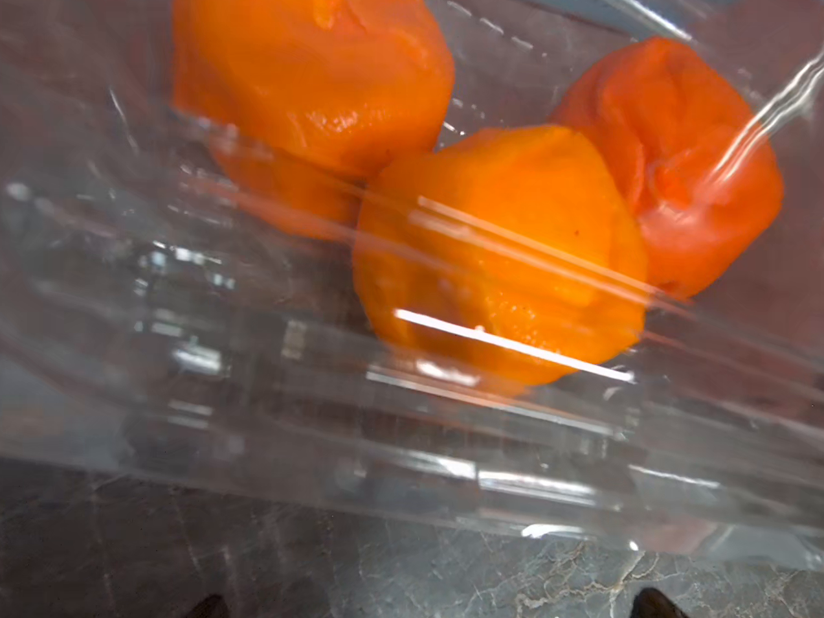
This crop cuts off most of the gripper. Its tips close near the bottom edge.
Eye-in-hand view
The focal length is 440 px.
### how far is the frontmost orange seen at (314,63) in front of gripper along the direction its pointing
That'd be 6.8 cm.

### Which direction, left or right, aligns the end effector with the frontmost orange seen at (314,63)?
Left, as far as I can tell.

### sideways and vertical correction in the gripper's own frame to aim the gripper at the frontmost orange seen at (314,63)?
Shift 3.0 cm left and 10.2 cm up.

